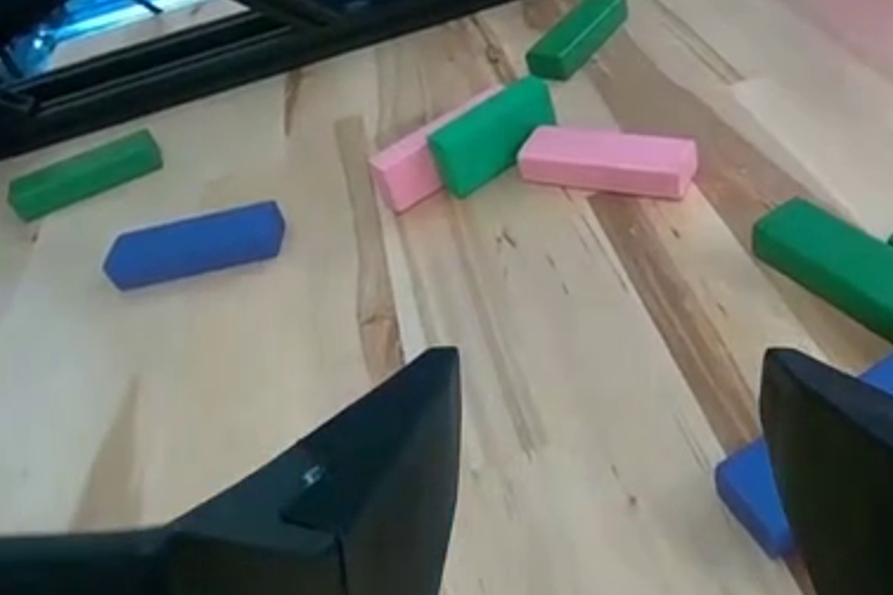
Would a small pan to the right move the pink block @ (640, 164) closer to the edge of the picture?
No
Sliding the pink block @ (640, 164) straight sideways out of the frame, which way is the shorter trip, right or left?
Right
